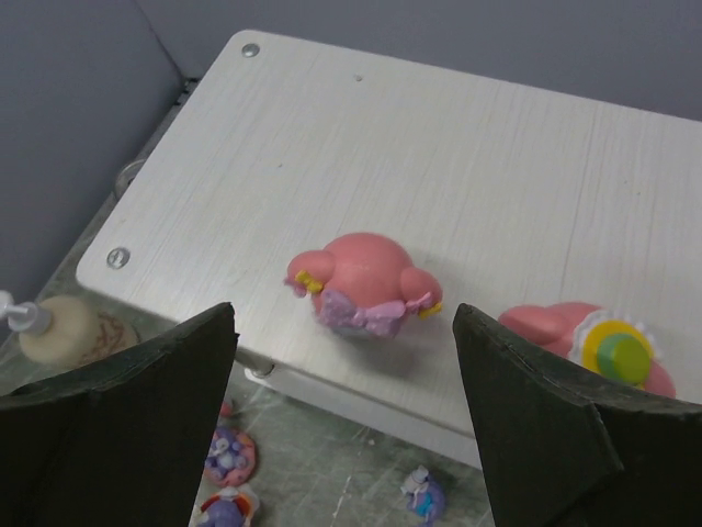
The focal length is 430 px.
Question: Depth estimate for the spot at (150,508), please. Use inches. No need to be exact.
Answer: 4 in.

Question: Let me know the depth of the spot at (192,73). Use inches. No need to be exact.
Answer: 31 in.

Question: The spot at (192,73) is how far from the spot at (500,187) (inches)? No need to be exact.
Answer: 29 in.

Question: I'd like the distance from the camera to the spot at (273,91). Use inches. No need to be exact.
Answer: 11 in.

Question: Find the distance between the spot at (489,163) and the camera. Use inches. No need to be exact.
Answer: 9 in.

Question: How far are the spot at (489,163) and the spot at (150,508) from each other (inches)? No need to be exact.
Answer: 8 in.

